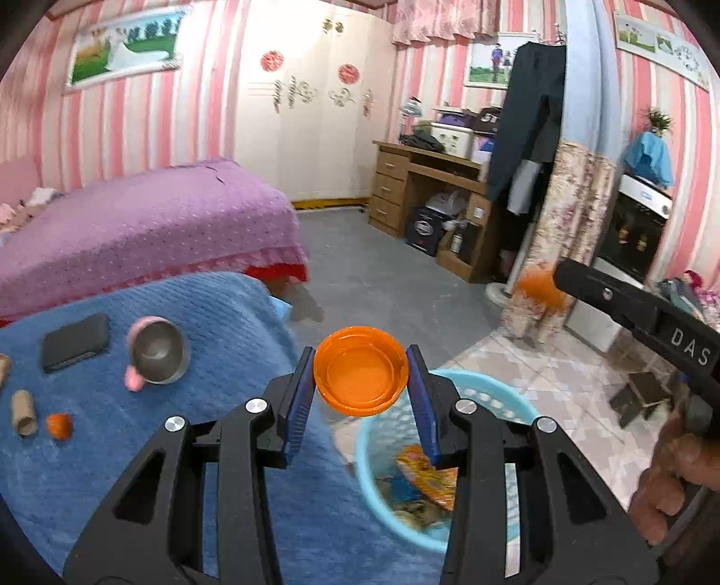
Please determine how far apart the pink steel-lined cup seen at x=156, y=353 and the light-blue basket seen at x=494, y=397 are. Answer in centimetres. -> Approx. 45.6 cm.
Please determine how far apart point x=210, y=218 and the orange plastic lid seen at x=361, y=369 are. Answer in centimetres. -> Approx. 97.2 cm.
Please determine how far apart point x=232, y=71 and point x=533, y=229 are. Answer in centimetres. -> Approx. 287.1 cm.
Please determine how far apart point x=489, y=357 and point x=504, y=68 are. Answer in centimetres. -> Approx. 211.8 cm.
